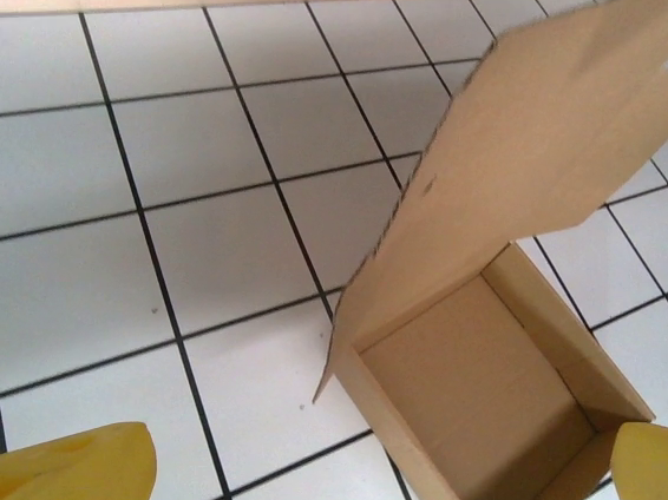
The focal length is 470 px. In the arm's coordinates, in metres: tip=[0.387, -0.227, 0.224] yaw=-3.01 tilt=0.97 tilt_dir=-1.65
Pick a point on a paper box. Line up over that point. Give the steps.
Paper box: at (497, 402)
Going straight down, the gripper lands at: (277, 492)
Offset right in the picture ~ 0.150 m
Offset up in the picture ~ 0.060 m
Picture right, in the arm's axes = (cos(yaw), sin(yaw)) = (cos(-3.01), sin(-3.01)) = (-0.991, -0.131)
Picture up, in the arm's axes = (-sin(yaw), cos(yaw)) = (0.131, -0.991)
Move = offset right * picture right + offset up * picture up = 0.150 * (-0.991, -0.131) + 0.060 * (0.131, -0.991) = (-0.141, -0.079) m
Target = tip + move = (0.387, -0.227) + (-0.141, -0.079) = (0.246, -0.306) m
Distance to move = sqrt((-0.141)**2 + (-0.079)**2) = 0.162 m
Already lined up (within 0.02 m)? 0.162 >= 0.02, so no
